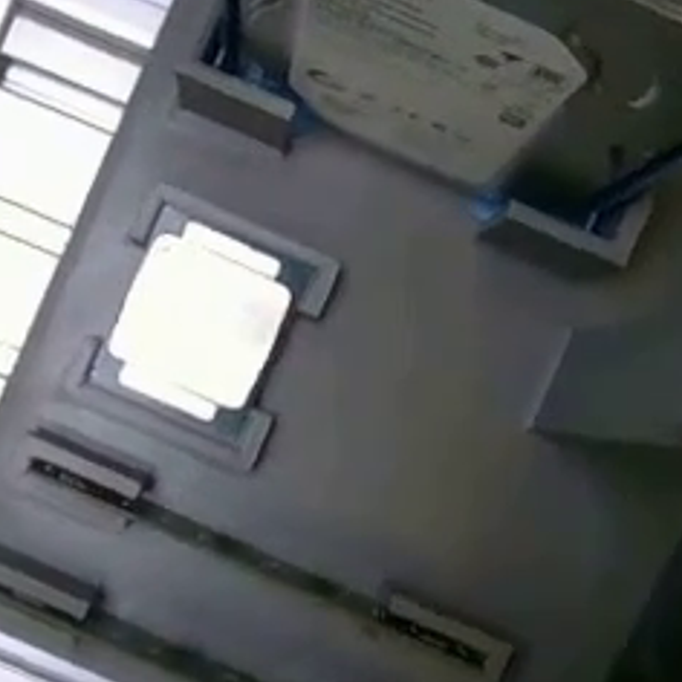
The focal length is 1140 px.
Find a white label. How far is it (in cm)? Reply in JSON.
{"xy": [426, 70], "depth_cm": 24.7}
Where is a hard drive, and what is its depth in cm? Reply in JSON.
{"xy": [530, 18], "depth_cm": 20.3}
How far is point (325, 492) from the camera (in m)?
0.328
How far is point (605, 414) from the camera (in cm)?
26.1
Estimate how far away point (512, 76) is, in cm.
23.1
